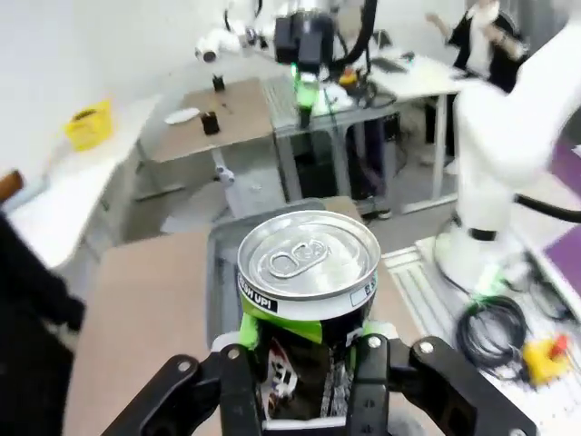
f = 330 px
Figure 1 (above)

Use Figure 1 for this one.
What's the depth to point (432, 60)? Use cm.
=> 197.0
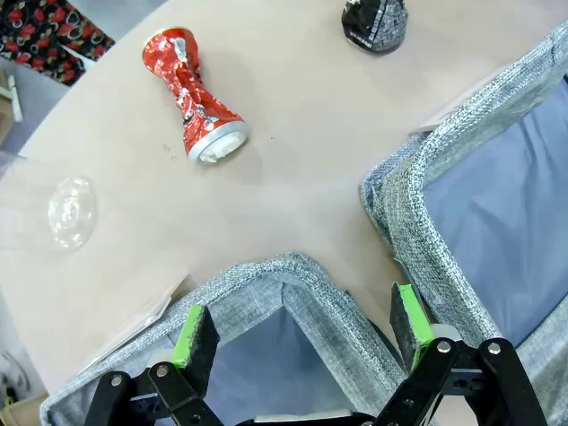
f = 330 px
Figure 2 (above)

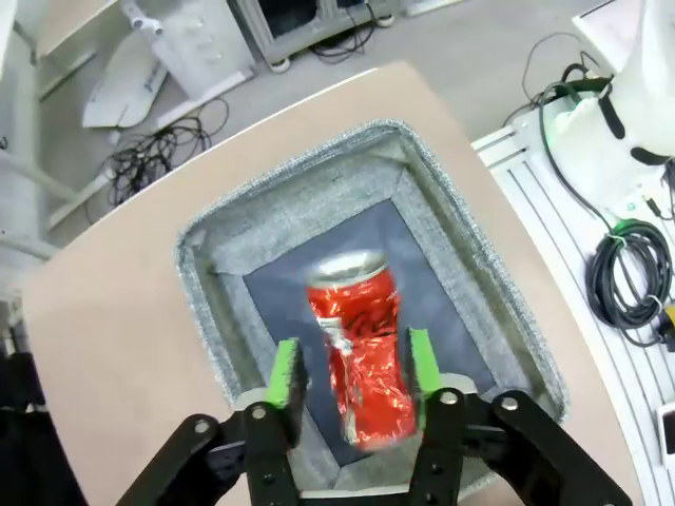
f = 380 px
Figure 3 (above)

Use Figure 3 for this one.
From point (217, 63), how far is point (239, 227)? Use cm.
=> 134.1
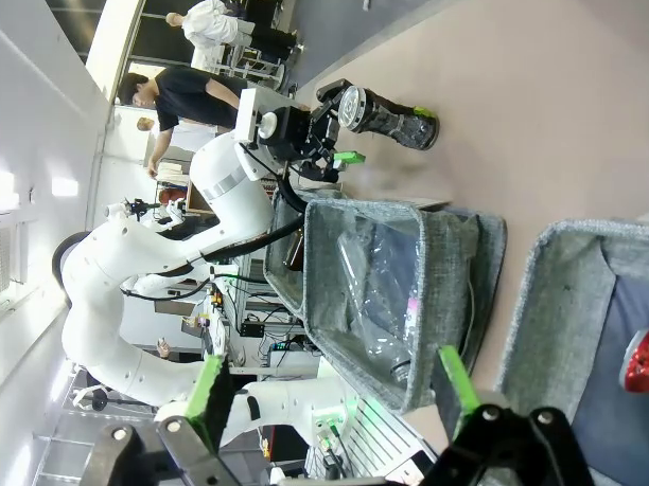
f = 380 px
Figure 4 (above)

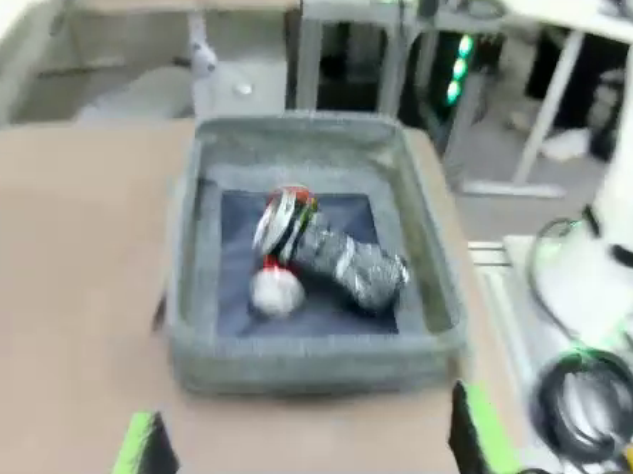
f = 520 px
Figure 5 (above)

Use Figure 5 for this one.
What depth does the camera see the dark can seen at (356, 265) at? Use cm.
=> 44.1
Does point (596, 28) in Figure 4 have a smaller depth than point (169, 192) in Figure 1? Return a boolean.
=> true
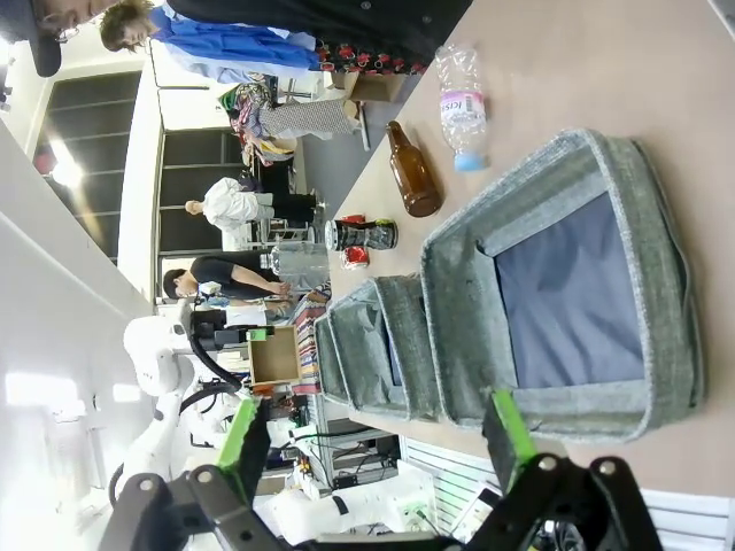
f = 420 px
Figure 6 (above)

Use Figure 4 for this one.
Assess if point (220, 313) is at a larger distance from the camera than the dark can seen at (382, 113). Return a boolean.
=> true
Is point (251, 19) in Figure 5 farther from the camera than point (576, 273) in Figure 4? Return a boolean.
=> true
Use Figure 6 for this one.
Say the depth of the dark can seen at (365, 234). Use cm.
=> 76.0
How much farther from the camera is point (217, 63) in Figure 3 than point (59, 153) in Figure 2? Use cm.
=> 107.2
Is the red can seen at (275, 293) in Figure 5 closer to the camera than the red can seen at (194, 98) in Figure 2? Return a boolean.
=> false
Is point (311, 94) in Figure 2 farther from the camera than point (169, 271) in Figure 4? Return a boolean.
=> false
